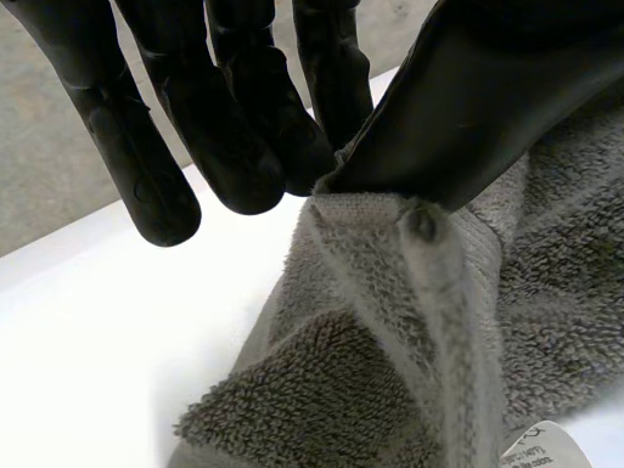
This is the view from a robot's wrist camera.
### Are the camera and the spot at pixel column 68, row 139 separated by more than 140 cm? Answer yes or no.
no

### I need to know which of the spot at pixel column 94, row 351 and the spot at pixel column 382, row 1 is farther from the camera.
Of the pair the spot at pixel column 94, row 351 and the spot at pixel column 382, row 1, the one farther out is the spot at pixel column 382, row 1.

### The spot at pixel column 110, row 185 — depth?
Looking through the camera, the spot at pixel column 110, row 185 is about 61.8 cm away.

### Identify the one closer to the camera: the spot at pixel column 57, row 111 or the spot at pixel column 57, row 278.
Weighing the spot at pixel column 57, row 111 against the spot at pixel column 57, row 278 for camera distance, the nearer is the spot at pixel column 57, row 278.

### From the viewpoint of this shot, is the spot at pixel column 46, row 153 under 100 cm away? Answer yes or no.
yes

### what's the real distance the spot at pixel column 57, row 278 to the spot at pixel column 57, row 111
Measured point to point, the spot at pixel column 57, row 278 and the spot at pixel column 57, row 111 are 23.8 cm apart.

